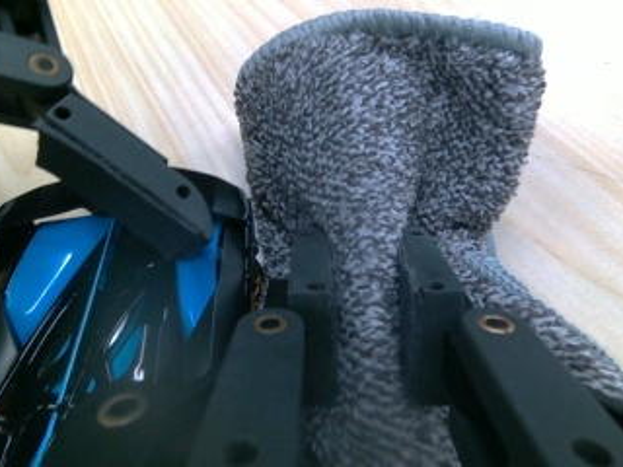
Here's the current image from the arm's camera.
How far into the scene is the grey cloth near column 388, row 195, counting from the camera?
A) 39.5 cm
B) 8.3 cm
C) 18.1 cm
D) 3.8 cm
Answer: B
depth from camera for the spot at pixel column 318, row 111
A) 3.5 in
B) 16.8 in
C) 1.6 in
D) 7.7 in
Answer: A
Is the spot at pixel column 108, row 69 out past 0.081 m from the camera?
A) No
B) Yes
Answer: B
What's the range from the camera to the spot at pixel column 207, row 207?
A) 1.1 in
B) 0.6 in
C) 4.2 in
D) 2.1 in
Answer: C
